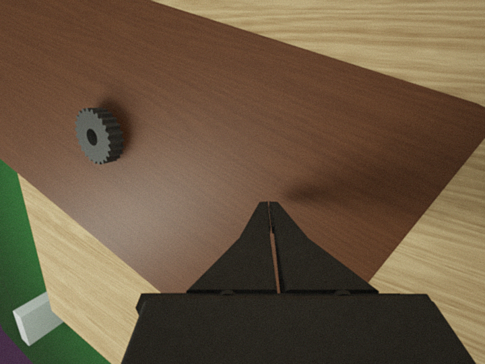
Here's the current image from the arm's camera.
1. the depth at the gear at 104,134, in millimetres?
176 mm
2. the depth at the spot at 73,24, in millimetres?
175 mm
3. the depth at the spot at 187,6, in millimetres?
130 mm
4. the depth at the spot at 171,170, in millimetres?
170 mm
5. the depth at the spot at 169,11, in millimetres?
136 mm
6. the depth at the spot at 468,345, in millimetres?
111 mm
